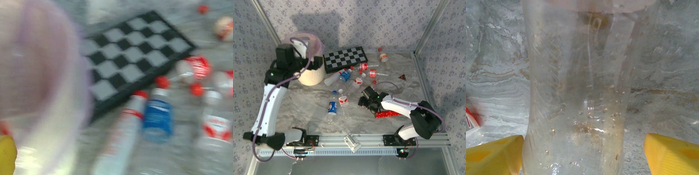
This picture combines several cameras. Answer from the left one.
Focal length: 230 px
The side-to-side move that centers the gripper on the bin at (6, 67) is 19.6cm to the left.
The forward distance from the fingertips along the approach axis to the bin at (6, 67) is 25.4cm.
